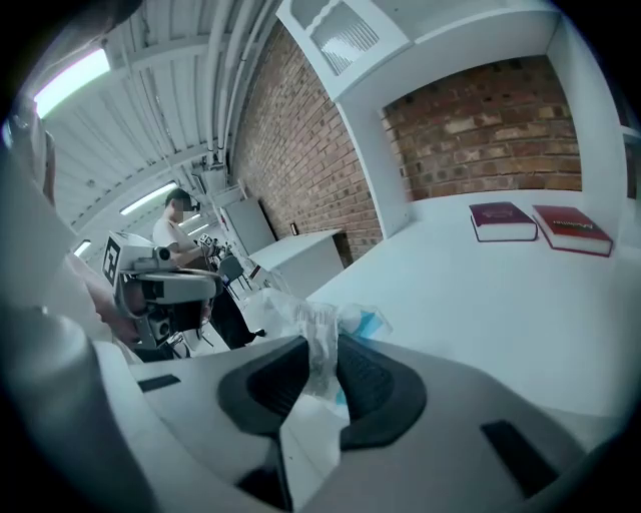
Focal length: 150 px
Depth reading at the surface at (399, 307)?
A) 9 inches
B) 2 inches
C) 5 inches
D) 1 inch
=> A) 9 inches
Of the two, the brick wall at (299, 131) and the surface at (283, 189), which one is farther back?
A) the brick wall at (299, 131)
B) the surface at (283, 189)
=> B) the surface at (283, 189)
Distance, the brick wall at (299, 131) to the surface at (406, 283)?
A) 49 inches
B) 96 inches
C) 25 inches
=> A) 49 inches
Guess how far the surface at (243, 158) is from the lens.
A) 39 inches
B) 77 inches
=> B) 77 inches
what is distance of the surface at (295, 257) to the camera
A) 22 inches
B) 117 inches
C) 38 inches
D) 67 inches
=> C) 38 inches
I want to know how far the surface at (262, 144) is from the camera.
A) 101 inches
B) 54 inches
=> B) 54 inches
